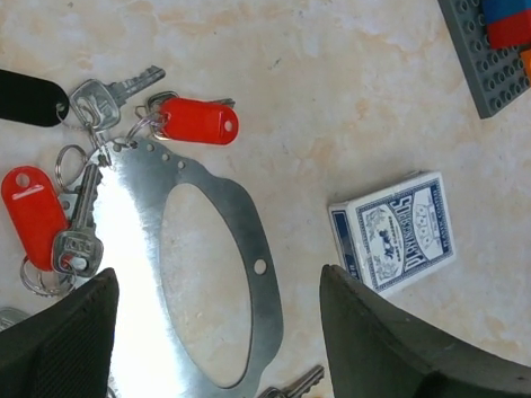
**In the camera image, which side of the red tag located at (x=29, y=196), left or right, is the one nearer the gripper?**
Right.

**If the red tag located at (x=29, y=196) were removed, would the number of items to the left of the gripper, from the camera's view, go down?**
Yes.

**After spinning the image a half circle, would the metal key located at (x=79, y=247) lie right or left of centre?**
Right.

